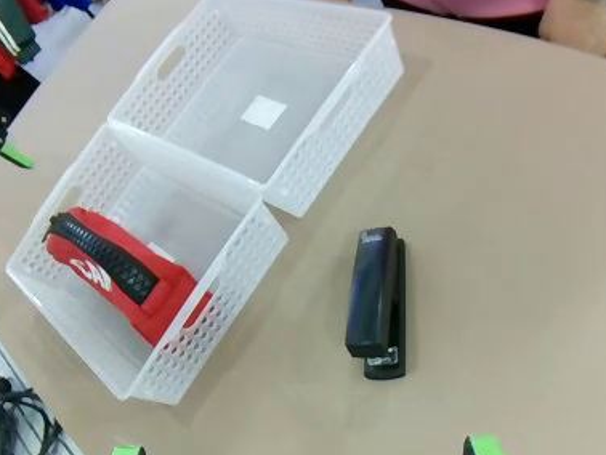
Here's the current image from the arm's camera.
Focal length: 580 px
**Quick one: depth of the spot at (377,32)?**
about 523 mm

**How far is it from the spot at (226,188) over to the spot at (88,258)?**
about 147 mm

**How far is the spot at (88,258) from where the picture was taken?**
about 524 mm

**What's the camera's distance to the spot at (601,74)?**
about 480 mm

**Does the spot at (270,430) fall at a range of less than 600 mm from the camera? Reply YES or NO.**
YES

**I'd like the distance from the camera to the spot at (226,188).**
about 544 mm

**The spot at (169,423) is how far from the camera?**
about 511 mm

